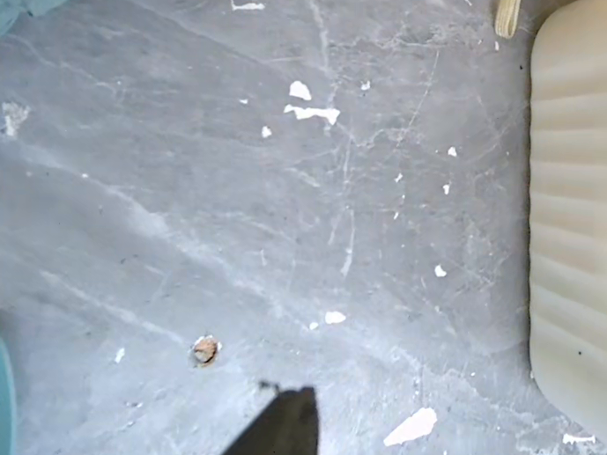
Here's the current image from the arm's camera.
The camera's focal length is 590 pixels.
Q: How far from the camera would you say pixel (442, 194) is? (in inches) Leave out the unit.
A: 11.6
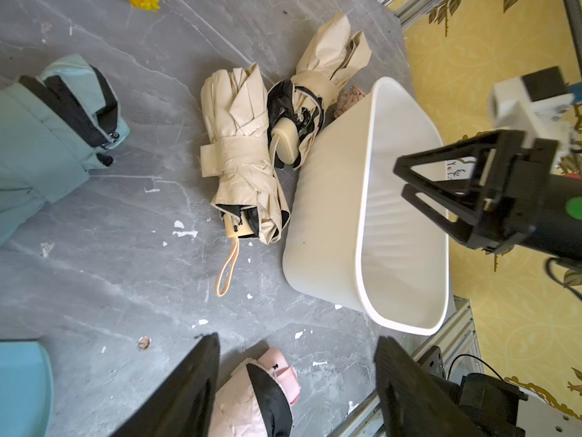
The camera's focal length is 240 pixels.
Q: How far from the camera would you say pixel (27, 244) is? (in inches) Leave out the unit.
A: 7.2
